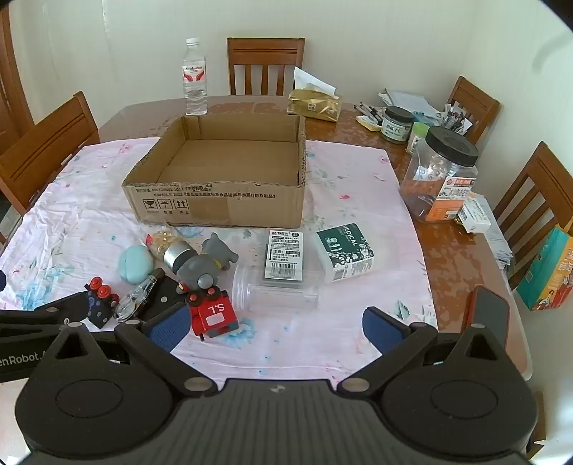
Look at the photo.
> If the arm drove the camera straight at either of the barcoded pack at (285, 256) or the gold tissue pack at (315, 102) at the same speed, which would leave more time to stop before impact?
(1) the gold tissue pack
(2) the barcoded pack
1
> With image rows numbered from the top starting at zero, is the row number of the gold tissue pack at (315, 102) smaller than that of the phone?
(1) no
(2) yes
2
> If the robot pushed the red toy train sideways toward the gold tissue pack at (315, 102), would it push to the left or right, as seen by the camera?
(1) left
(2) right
2
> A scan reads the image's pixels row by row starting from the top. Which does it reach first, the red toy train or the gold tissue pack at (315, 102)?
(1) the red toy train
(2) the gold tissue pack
2
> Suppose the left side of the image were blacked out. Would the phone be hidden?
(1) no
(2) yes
1
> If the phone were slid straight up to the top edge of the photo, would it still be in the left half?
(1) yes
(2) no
2
